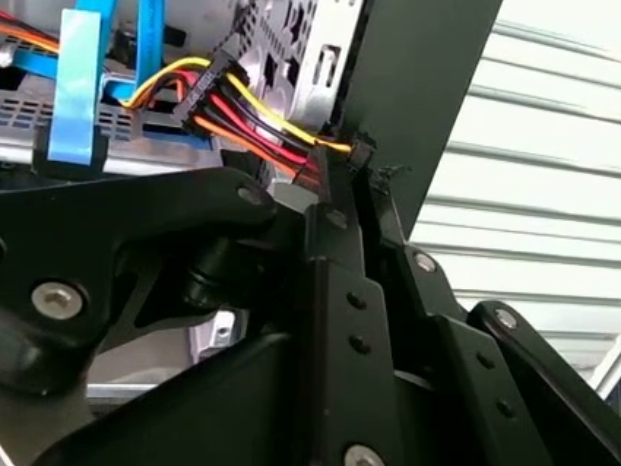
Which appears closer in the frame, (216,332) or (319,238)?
(319,238)

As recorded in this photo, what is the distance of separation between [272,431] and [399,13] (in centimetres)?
11.6

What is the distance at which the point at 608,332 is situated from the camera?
0.537 m

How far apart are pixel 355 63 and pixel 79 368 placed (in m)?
0.112

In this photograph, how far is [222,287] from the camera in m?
0.112

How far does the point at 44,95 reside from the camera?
21.2cm

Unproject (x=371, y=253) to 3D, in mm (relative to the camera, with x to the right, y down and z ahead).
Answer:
(14, 5, 132)

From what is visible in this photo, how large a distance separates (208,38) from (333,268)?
0.245 meters

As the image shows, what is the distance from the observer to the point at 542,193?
16.65 inches

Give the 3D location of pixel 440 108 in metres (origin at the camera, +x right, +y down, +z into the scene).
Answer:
(0.037, -0.036, 0.166)

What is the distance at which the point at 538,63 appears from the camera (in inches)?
14.24

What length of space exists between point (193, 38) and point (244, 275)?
23.1cm

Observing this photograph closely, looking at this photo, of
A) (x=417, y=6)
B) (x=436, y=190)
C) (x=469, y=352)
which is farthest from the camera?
(x=436, y=190)

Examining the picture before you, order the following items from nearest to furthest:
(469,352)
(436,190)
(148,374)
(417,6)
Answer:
(469,352), (417,6), (148,374), (436,190)

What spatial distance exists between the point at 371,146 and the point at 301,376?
86mm

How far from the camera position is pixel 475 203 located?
415mm

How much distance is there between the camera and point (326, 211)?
120 mm

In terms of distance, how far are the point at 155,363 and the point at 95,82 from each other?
0.142m

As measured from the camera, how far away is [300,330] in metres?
0.089

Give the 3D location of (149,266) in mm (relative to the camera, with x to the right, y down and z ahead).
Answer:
(-28, 6, 98)

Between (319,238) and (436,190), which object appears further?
(436,190)

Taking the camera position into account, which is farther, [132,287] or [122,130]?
[122,130]

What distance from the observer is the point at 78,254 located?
3.08 inches
